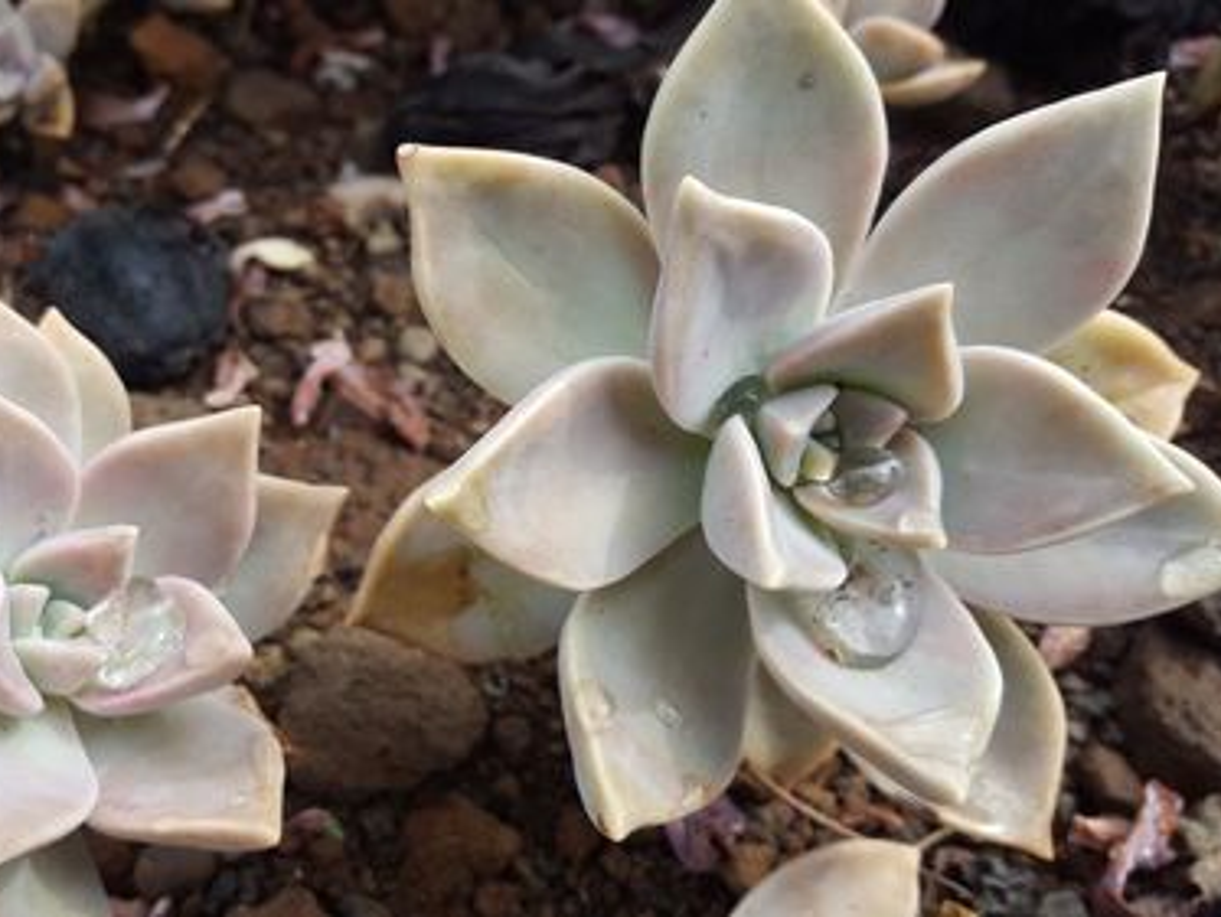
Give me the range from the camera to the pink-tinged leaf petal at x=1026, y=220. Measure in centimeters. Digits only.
30
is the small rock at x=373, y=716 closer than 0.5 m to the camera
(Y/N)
Y
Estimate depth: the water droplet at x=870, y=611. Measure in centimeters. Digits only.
30
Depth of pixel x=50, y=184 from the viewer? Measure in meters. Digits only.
0.43
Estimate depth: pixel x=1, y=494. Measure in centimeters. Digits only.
30
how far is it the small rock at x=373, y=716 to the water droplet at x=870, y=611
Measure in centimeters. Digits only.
7
